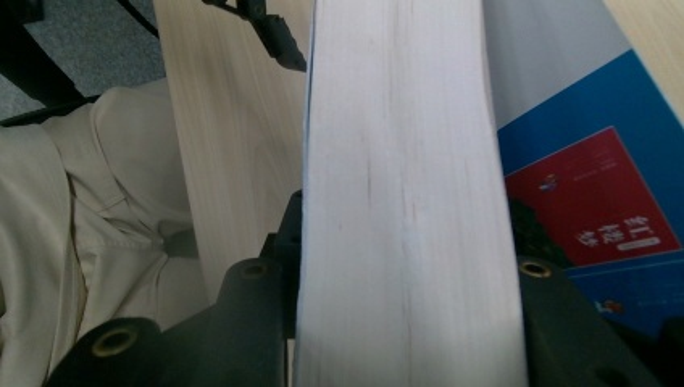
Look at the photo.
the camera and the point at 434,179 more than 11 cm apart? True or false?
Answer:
false
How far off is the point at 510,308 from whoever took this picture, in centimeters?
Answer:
approx. 6.4 cm
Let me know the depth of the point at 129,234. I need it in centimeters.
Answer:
approx. 37.2 cm
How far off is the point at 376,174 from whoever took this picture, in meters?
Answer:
approx. 0.072 m
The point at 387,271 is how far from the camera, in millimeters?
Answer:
approx. 66 mm
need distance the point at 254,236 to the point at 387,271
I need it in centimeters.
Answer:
approx. 25.8 cm
